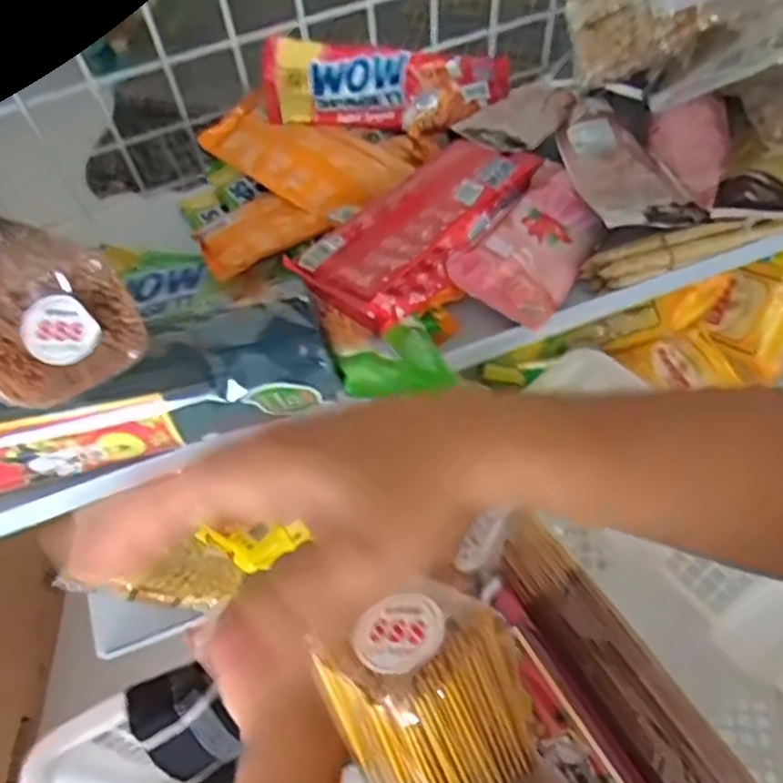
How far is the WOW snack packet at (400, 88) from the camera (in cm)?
67.8
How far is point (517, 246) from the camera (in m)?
0.58
